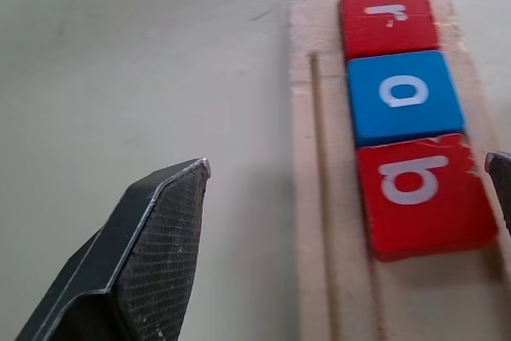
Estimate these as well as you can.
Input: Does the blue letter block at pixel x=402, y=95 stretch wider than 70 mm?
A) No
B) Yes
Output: A) No
